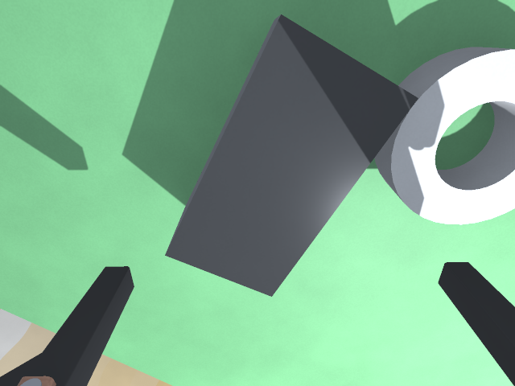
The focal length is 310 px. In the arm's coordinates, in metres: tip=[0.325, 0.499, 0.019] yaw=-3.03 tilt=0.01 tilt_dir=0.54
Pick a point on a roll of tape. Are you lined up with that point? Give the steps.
Roll of tape: at (426, 124)
Where the gripper would land: (285, 265)
Offset right in the picture ≈ 0.046 m
Offset up in the picture ≈ 0.046 m
Picture right, in the arm's axes = (cos(yaw), sin(yaw)) = (cos(-3.03), sin(-3.03)) = (-0.994, -0.111)
Picture up, in the arm's axes = (-sin(yaw), cos(yaw)) = (0.111, -0.994)
Move = offset right * picture right + offset up * picture up = 0.046 * (-0.994, -0.111) + 0.046 * (0.111, -0.994) = (-0.041, -0.051) m
Target = tip + move = (0.325, 0.499) + (-0.041, -0.051) = (0.284, 0.448) m
Distance to move = sqrt((-0.041)^2 + (-0.051)^2) = 0.065 m
Lined up (within 0.02 m)? 0.065 >= 0.02, so no
